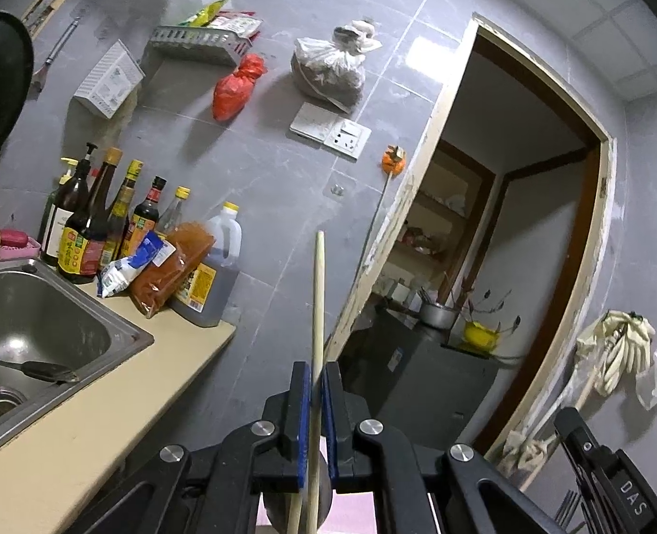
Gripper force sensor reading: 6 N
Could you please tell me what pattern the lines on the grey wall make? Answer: A grid of large tiles
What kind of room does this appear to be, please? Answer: A kitchen
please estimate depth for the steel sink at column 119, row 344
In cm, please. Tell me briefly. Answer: About 33.6 cm from the camera.
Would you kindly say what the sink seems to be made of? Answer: The sink seems to be made of stainless steel.
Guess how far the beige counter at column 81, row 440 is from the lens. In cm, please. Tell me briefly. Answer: The beige counter at column 81, row 440 sits about 15.9 cm away.
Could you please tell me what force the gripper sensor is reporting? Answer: 6 N
